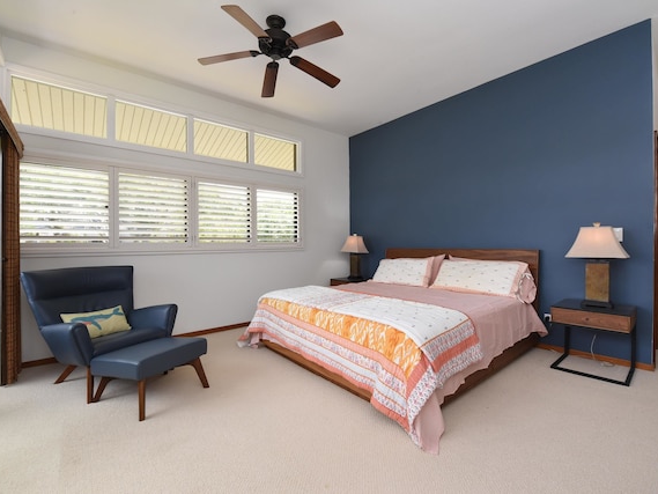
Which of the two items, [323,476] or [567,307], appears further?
[567,307]

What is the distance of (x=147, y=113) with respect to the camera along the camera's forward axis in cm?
373

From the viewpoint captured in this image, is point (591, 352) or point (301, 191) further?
point (301, 191)

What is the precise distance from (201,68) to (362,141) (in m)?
2.84

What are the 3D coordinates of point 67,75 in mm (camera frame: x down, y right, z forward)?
(-1708, -2609, 3161)

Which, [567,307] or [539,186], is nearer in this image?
[567,307]

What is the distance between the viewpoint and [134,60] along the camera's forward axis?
10.8ft

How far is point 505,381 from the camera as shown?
2688mm

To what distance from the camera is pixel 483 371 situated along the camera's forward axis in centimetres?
265

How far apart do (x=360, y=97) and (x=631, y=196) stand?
119 inches

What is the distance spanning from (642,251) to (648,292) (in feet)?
1.19

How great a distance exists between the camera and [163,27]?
2.77 meters

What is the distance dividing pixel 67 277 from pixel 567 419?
3.99 meters

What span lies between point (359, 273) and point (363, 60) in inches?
121

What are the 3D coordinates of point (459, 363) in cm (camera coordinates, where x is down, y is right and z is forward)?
(79, 88, 221)

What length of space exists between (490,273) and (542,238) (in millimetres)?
709

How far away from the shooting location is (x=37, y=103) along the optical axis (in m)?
3.11

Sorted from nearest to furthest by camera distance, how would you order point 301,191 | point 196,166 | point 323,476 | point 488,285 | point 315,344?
point 323,476 → point 315,344 → point 488,285 → point 196,166 → point 301,191

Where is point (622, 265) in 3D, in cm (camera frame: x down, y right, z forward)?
(17, 272, 306)

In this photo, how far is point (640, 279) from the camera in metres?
2.98

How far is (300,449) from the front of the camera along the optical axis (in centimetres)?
183

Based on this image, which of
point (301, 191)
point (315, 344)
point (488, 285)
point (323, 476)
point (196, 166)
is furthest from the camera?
point (301, 191)

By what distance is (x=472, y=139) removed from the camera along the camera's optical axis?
13.4 feet
